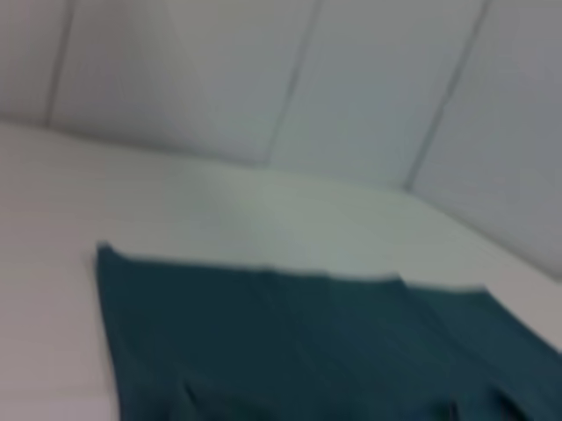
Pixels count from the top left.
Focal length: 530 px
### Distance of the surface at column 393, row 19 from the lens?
That's 40.6 inches.

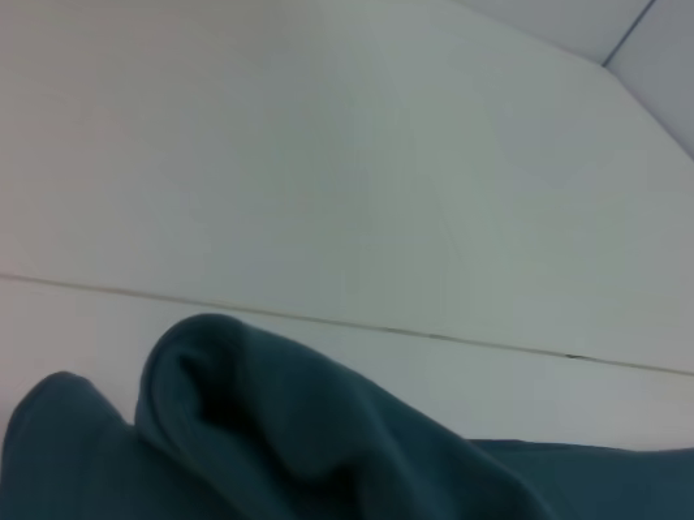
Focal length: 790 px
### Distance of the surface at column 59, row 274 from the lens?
That's 13.4 inches.

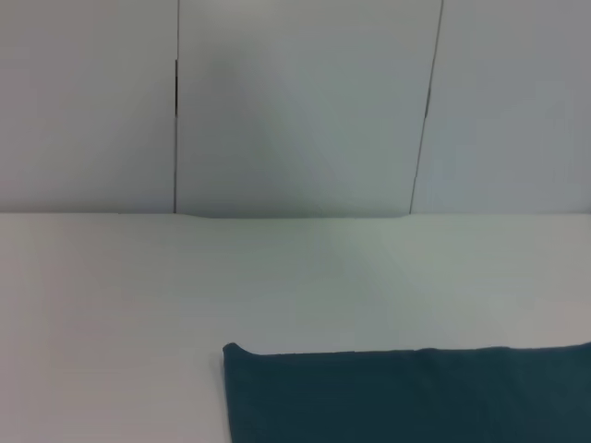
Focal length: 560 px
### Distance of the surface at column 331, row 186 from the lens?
That's 35.9 inches.

